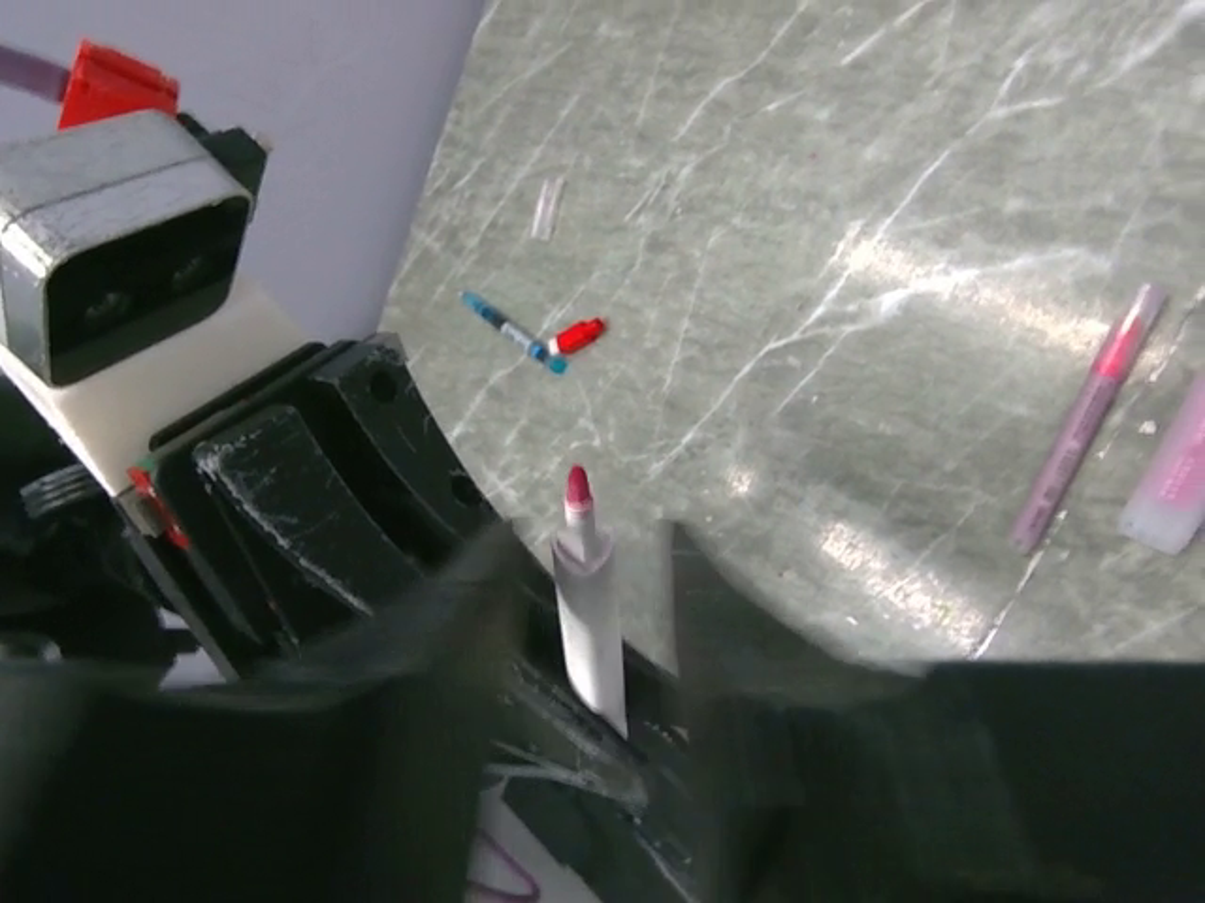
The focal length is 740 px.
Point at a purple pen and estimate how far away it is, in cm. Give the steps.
Pixel: (1123, 343)
Edges: (1020, 549), (1152, 287)
Apparent size = sqrt((1152 - 1020)**2 + (549 - 287)**2) = 293 px
Physical size ~ 11.7 cm
Distance = focal length * physical size / apparent size = 740 * 11.7 / 293 = 29.5 cm
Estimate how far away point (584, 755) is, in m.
0.17
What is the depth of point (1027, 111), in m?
0.33
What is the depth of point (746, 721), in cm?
8.6
